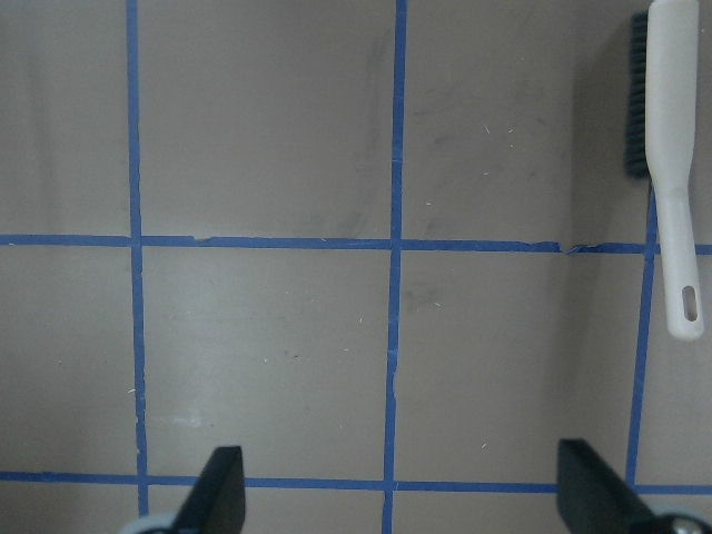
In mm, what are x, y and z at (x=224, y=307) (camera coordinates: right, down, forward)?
(-127, 37, 492)

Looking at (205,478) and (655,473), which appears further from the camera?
(655,473)

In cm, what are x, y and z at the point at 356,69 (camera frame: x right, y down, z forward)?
(-0.1, -18.0, 46.5)

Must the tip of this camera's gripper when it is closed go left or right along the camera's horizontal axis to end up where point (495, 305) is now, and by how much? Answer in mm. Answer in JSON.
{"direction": "right", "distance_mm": 119}

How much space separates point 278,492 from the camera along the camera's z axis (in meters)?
0.52

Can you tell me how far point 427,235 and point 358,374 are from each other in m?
0.15

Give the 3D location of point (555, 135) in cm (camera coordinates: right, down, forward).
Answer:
(18.1, -12.2, 47.0)

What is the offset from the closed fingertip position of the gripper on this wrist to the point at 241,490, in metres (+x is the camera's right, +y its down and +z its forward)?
(-0.044, 0.004, -0.016)

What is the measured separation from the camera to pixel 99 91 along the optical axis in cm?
46.9

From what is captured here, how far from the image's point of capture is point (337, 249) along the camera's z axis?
485 mm

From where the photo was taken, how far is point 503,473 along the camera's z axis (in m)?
0.51

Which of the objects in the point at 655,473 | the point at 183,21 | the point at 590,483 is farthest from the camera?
the point at 655,473

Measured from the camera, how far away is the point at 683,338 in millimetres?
402

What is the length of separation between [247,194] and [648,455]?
1.524 ft

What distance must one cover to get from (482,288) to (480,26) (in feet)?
0.78

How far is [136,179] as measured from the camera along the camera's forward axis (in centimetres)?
47.8

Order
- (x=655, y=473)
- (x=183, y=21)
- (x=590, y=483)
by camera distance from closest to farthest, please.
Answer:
(x=590, y=483), (x=183, y=21), (x=655, y=473)

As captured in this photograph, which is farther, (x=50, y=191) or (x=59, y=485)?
(x=59, y=485)

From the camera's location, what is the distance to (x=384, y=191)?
478mm

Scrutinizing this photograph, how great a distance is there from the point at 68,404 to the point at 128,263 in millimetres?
155

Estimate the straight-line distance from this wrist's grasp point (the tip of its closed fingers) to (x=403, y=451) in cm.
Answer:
37.0

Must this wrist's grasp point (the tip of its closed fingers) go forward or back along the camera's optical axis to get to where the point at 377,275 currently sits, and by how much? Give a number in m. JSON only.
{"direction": "forward", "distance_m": 0.327}

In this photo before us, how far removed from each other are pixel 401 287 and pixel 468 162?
0.13 meters

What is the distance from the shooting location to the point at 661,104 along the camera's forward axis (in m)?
0.41

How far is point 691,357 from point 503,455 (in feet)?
0.67

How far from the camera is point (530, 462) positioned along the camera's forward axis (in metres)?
0.51

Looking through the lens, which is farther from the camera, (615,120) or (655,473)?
(655,473)
